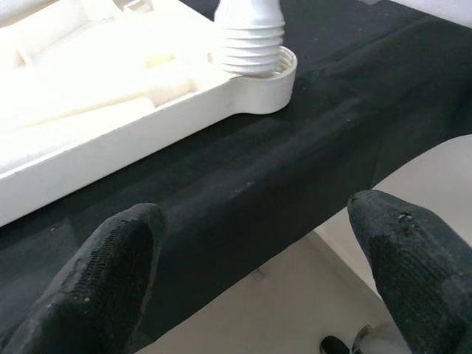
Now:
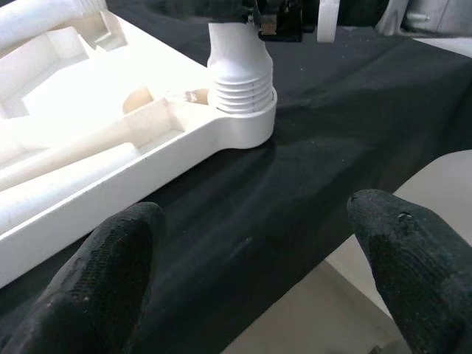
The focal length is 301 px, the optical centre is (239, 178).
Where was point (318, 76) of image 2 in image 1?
[334, 50]
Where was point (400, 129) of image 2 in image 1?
[410, 107]
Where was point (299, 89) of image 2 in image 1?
[313, 61]
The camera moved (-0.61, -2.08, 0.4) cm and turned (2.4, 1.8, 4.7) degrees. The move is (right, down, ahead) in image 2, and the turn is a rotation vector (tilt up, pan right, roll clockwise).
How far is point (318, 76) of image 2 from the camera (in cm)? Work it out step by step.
Same point in image 1: (334, 50)
Lens distortion: small
With the camera's turn undone = (334, 50) rotated by (-2.4, -1.8, -4.7) degrees = (312, 59)
Shift in y = 59 − 76 = -17 px
Pixels from centre = 59 − 178 = -119 px
Depth = (focal length × move down − pixels from centre × move ahead) / shift = (301 × (-2.08) − (-119) × 0.4) / (-17) = (-626.08 − (-47.6)) / (-17) = -578.48 / (-17) = 34.0 cm
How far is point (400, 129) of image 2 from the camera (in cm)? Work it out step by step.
Same point in image 1: (410, 107)
Lens distortion: small
With the camera's turn undone = (410, 107) rotated by (-2.4, -1.8, -4.7) degrees = (390, 108)
Shift in y = 108 − 129 = -21 px
Pixels from centre = 108 − 178 = -70 px
Depth = (focal length × move down − pixels from centre × move ahead) / shift = (301 × (-2.08) − (-70) × 0.4) / (-21) = (-626.08 − (-28)) / (-21) = -598.08 / (-21) = 28.5 cm
